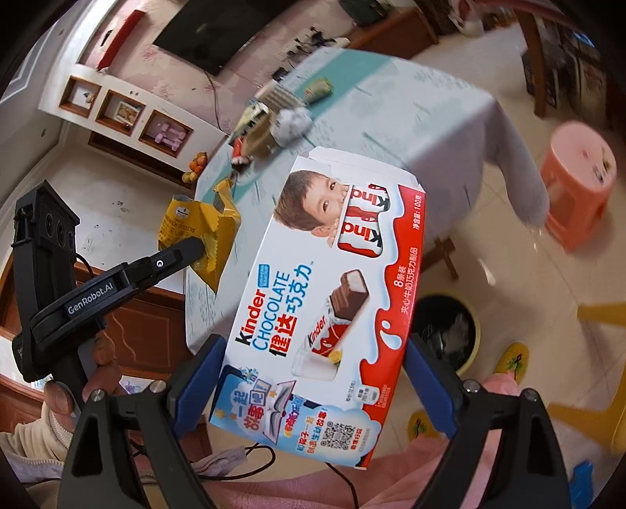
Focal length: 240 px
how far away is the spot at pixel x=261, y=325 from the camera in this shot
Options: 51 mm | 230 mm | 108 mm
108 mm
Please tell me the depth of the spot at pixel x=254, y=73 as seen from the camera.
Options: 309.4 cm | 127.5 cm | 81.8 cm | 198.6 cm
127.5 cm
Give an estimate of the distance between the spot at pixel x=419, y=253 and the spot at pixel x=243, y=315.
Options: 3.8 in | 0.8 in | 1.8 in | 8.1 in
3.8 in
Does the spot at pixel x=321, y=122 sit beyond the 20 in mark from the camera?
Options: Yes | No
No
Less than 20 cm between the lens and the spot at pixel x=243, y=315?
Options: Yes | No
Yes
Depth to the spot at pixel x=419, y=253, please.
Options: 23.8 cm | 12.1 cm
12.1 cm
